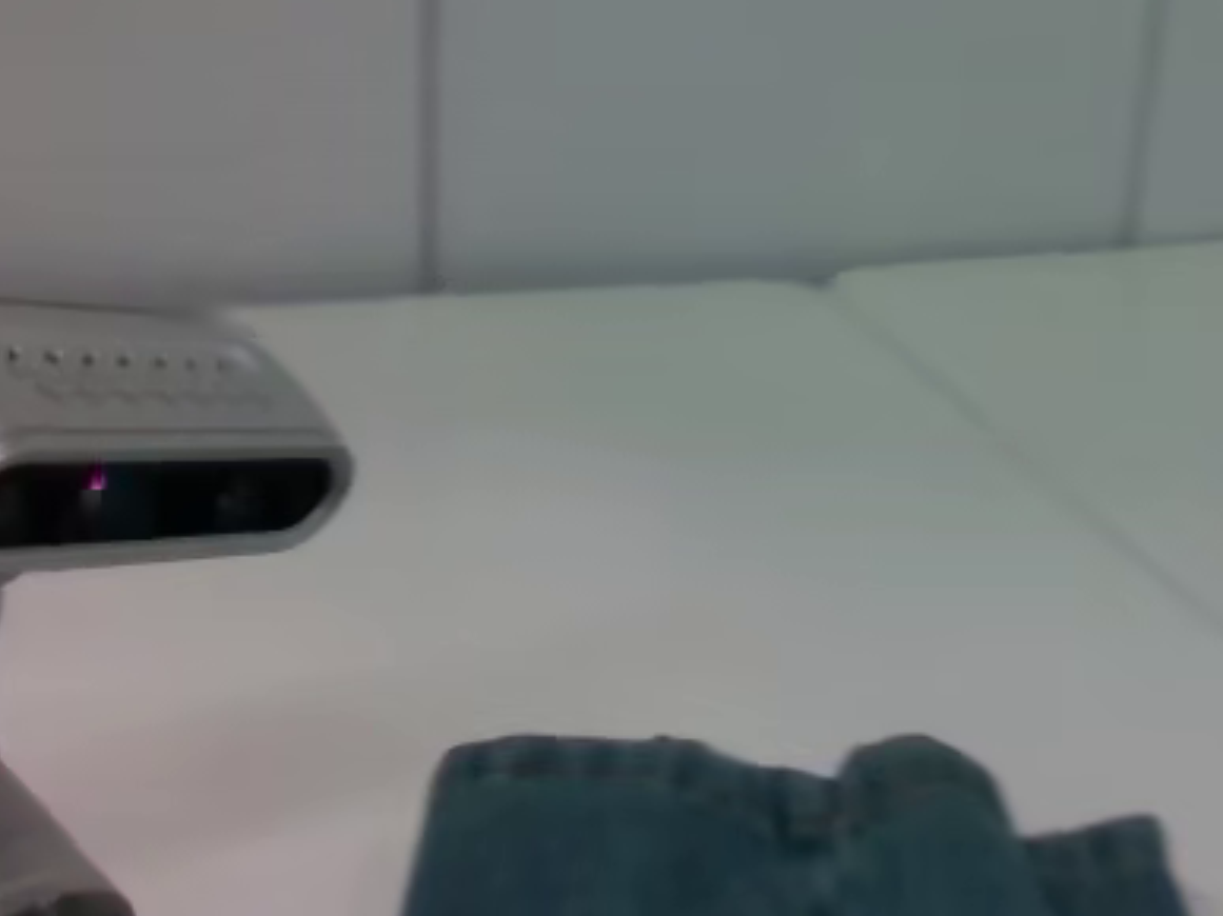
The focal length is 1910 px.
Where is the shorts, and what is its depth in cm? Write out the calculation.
Location: (782, 851)
Edge pixels: (421, 840), (1161, 840)
Size in pixels = 1161 - 421 = 740 px
Real size: about 20.2 cm
Depth = focal length * real size / size in pixels = 1910 * 20.2 / 740 = 52.1 cm
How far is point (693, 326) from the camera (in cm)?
88.9
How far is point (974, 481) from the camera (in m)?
0.77
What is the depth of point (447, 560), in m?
0.66
